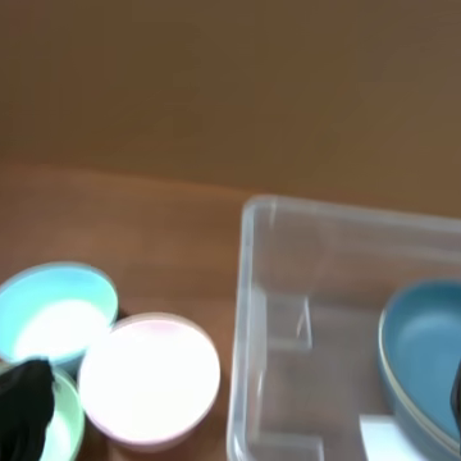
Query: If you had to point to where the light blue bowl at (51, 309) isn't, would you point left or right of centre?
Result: right
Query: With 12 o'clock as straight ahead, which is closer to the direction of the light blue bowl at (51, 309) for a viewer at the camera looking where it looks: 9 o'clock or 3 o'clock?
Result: 9 o'clock
